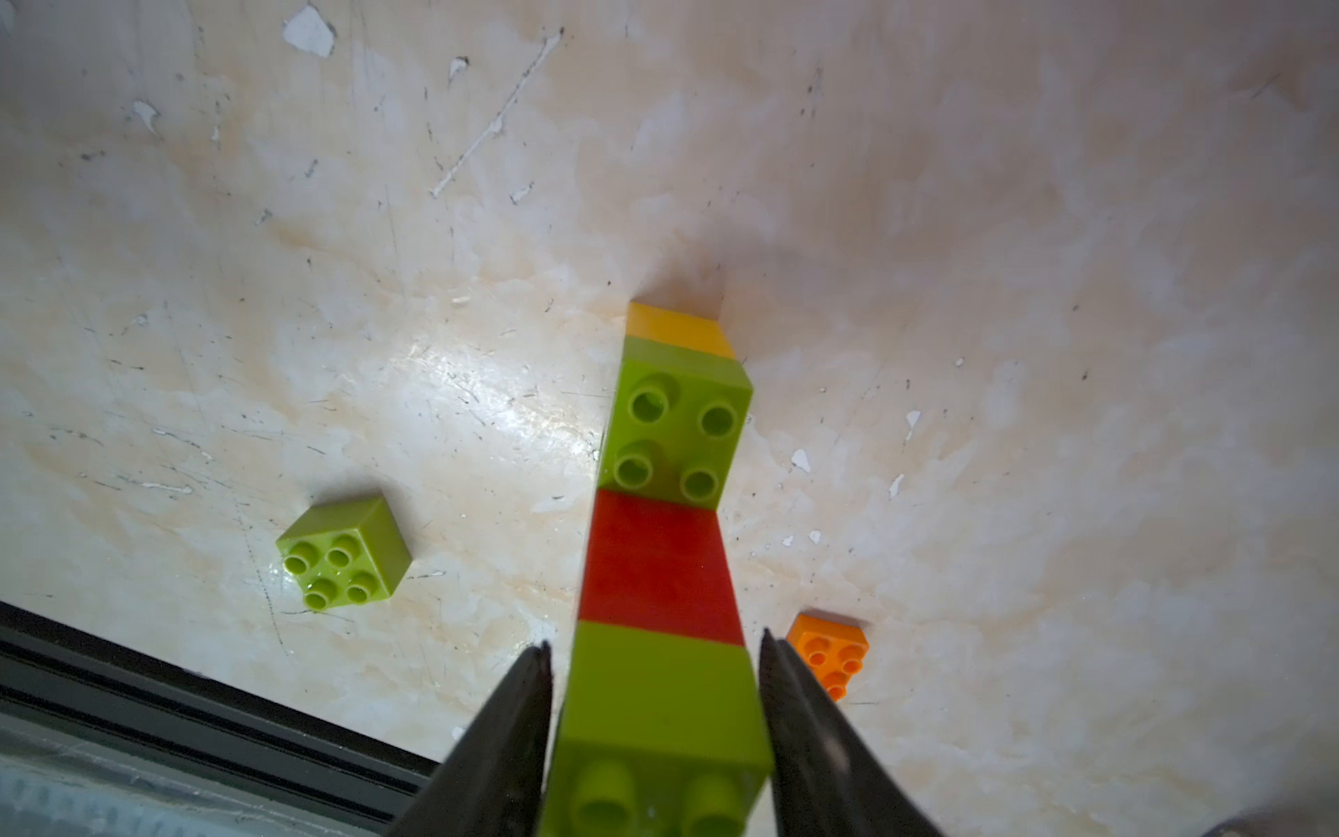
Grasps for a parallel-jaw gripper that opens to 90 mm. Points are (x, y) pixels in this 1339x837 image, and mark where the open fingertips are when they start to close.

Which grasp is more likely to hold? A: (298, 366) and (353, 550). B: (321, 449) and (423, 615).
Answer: B

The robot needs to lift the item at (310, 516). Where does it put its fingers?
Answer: [[316, 459], [379, 617]]

